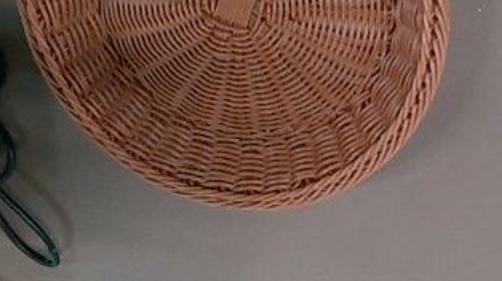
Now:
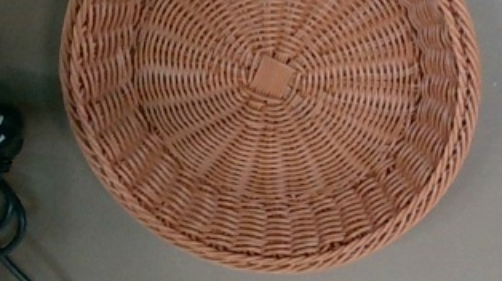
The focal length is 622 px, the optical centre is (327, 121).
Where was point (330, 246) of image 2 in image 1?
[301, 183]
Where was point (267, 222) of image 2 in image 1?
[242, 158]
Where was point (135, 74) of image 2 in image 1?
[100, 4]
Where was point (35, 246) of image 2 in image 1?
[29, 178]
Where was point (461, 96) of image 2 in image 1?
[427, 23]
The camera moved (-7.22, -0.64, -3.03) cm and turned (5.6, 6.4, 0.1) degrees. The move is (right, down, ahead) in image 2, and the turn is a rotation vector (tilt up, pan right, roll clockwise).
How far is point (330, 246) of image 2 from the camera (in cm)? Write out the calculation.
Match in image 1: (301, 183)
Lens distortion: small
Corrected for the turn = (301, 183) rotated by (-5.6, -6.4, -0.1) degrees = (230, 246)
Shift in x = 230 − 330 = -100 px
Pixels from centre = 230 − 327 = -97 px
Depth = (focal length × move right − pixels from centre × move ahead) / shift = (622 × (-7.22) − (-97) × (-3.03)) / (-100) = (-4490.84 − 293.91) / (-100) = -4784.75 / (-100) = 47.8 cm
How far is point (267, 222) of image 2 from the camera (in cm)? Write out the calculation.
Match in image 1: (242, 158)
Lens distortion: small
Corrected for the turn = (242, 158) rotated by (-5.6, -6.4, -0.1) degrees = (169, 221)
Shift in x = 169 − 267 = -98 px
Pixels from centre = 169 − 327 = -158 px
Depth = (focal length × move right − pixels from centre × move ahead) / shift = (622 × (-7.22) − (-158) × (-3.03)) / (-98) = (-4490.84 − 478.74) / (-98) = -4969.58 / (-98) = 50.7 cm
